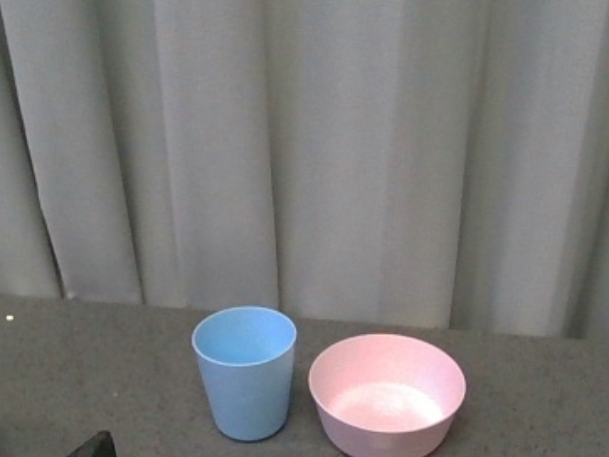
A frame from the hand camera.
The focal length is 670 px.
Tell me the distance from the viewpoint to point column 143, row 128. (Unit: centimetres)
62.4 cm
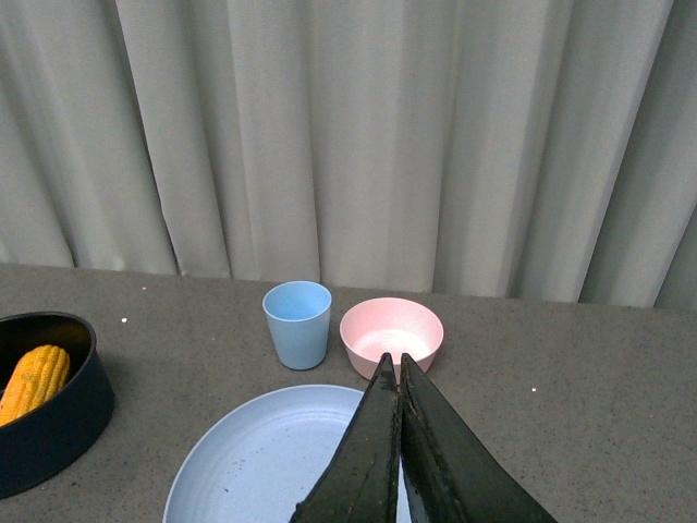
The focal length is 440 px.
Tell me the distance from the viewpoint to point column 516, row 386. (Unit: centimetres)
48.6 cm
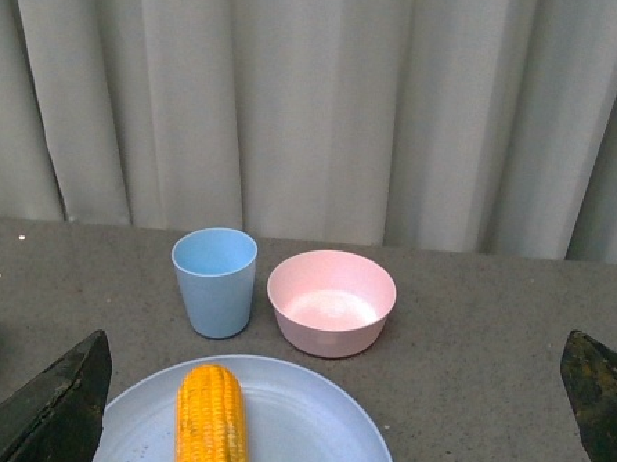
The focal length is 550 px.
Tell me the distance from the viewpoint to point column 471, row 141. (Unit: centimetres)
59.8 cm
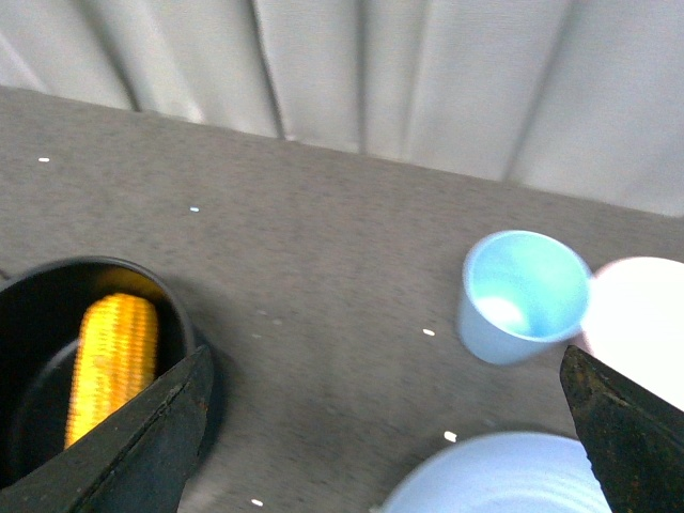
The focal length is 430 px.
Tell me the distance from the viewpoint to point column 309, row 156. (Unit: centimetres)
43.7 cm
